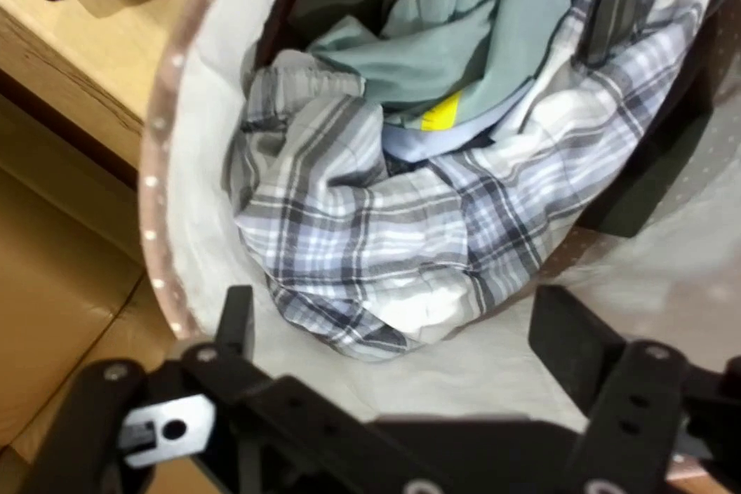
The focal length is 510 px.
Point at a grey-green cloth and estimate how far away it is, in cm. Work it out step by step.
Location: (453, 46)
Opposite edges: (331, 64), (539, 64)
Size in pixels = 539 - 331 = 208 px
Real size ~ 13.1 cm
Distance = focal length * real size / size in pixels = 510 * 13.1 / 208 = 32.1 cm
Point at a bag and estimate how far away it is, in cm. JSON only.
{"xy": [659, 281], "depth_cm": 37.4}
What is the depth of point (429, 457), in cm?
8.6
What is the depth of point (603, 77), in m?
0.307
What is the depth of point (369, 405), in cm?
34.1
